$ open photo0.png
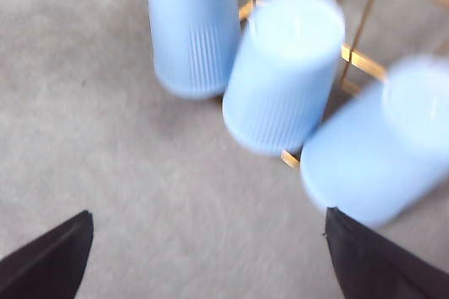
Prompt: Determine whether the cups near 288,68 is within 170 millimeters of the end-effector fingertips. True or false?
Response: True

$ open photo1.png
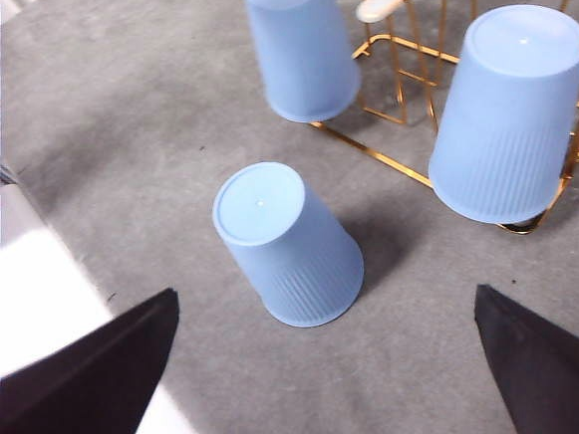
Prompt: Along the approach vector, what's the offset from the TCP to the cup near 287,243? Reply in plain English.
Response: Still 115 millimeters.

